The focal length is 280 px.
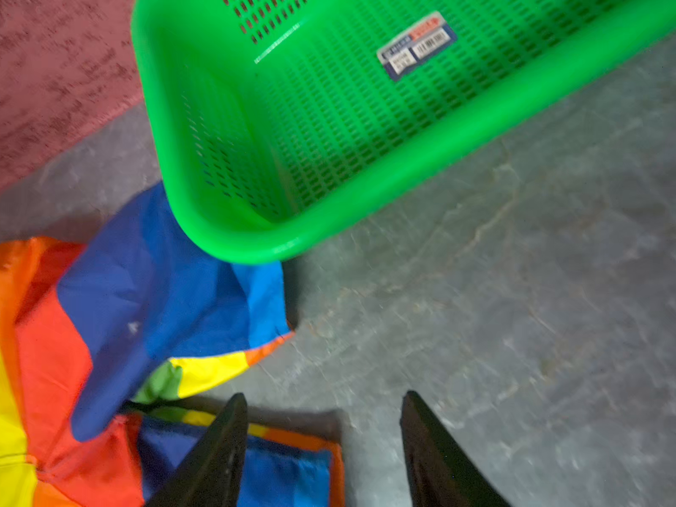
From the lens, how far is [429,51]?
226 millimetres

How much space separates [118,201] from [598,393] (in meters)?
0.437

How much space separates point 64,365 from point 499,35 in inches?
15.63

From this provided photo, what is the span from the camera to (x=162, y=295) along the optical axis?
17.8 cm

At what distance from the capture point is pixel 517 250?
18.8 cm

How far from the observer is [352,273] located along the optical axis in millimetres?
215

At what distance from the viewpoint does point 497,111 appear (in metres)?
0.110

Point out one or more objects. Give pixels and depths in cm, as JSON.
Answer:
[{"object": "basket", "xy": [402, 175], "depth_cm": 11.7}, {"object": "rainbow shorts", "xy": [117, 307], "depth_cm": 19.6}, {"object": "small label", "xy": [415, 45], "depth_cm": 23.1}]

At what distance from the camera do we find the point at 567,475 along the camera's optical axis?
16.0cm

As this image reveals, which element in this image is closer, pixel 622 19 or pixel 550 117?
pixel 622 19

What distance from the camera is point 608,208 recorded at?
0.179 m

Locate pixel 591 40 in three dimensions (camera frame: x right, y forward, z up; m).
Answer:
(0.089, 0.105, 0.071)

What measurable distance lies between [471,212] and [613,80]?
0.384 ft

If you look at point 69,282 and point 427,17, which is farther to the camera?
point 427,17

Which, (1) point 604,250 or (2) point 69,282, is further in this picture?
(2) point 69,282

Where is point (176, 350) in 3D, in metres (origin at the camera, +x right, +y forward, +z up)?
(-0.108, 0.185, -0.060)

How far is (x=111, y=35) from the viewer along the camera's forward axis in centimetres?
29.0

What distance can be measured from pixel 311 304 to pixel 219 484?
0.149 meters
